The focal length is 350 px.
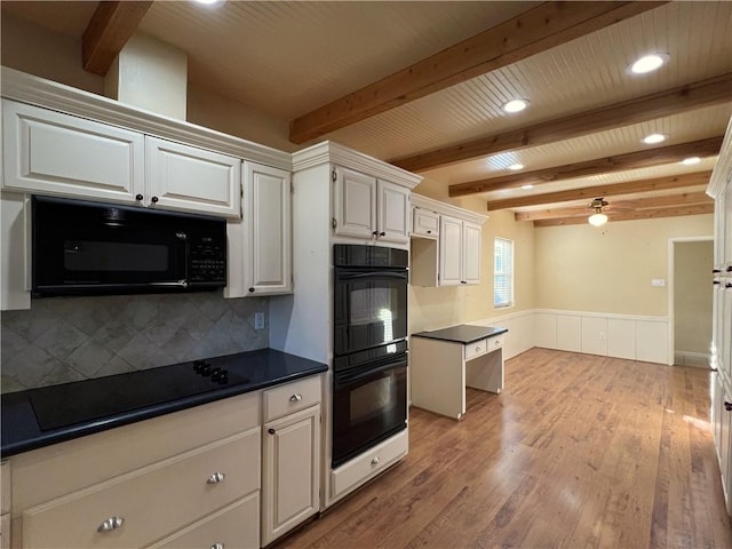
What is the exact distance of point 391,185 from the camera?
8.77 ft

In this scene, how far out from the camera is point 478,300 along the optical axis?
5.36 meters

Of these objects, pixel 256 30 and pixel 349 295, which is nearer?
pixel 256 30

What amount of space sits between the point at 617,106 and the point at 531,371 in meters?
4.17

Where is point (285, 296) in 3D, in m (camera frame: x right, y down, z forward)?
(-0.58, 0.16, 2.50)

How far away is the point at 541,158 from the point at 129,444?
160 inches

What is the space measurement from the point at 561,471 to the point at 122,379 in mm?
3114

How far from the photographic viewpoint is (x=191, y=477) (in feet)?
5.34

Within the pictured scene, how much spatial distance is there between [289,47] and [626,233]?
674cm

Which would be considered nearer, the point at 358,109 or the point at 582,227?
the point at 358,109

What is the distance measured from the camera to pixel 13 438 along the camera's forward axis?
1.21 m

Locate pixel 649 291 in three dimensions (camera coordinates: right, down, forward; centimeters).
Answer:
(493, 29, 609)

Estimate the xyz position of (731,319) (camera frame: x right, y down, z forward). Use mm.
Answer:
(2264, 280, 2168)

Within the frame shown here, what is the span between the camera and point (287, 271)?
93.5 inches

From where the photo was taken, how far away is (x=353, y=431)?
2383 mm

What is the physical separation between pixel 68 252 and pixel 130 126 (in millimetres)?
666

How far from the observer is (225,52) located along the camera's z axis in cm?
197

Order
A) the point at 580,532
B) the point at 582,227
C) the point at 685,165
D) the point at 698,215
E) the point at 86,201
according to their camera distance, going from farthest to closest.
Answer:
the point at 582,227 → the point at 698,215 → the point at 685,165 → the point at 580,532 → the point at 86,201

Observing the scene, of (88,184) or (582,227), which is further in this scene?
(582,227)

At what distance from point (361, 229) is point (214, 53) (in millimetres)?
1326

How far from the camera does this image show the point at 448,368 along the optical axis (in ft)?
12.4

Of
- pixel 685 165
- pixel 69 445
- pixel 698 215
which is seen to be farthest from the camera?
pixel 698 215

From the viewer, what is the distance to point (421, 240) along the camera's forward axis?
4020mm
